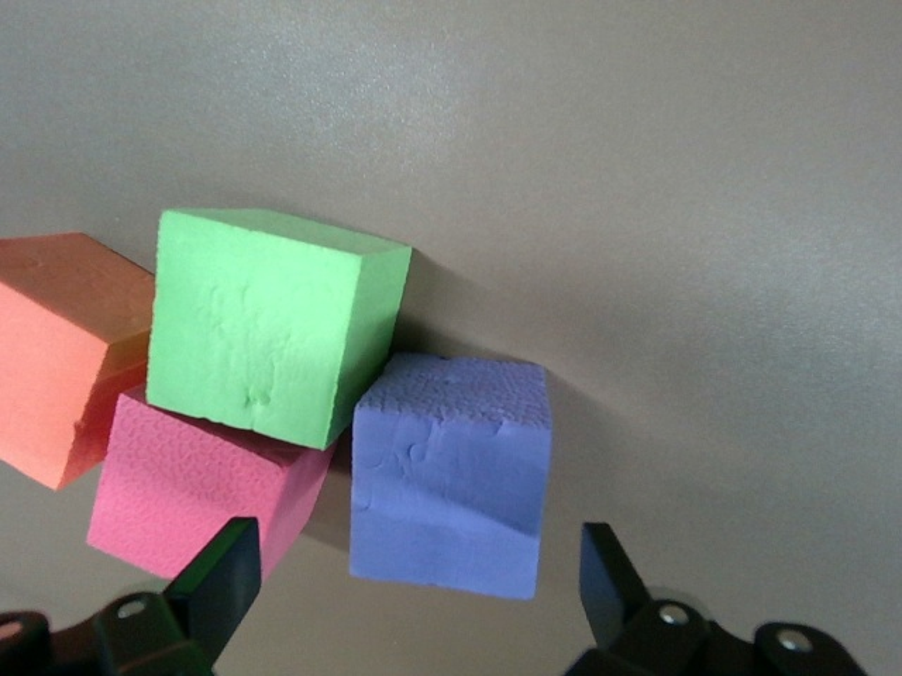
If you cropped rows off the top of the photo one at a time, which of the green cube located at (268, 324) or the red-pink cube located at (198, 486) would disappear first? the green cube
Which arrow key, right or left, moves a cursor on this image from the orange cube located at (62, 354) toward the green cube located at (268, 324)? right
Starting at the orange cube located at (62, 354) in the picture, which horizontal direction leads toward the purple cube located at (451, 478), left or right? right
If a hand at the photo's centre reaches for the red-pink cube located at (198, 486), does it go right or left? left
